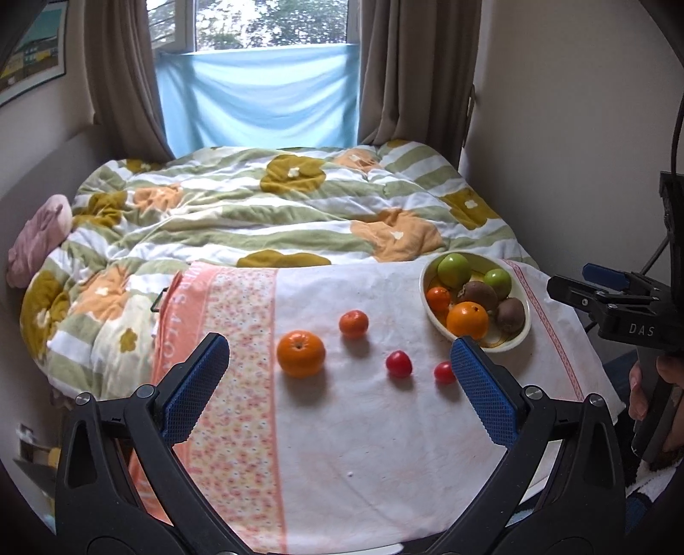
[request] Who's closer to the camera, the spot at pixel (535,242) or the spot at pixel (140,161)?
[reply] spot at pixel (535,242)
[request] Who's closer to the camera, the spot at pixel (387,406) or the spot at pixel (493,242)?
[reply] spot at pixel (387,406)
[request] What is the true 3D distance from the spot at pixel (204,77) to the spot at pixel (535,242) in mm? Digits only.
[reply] 1831
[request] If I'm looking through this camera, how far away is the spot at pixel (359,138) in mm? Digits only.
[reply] 1311
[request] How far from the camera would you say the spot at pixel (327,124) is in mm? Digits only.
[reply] 1361
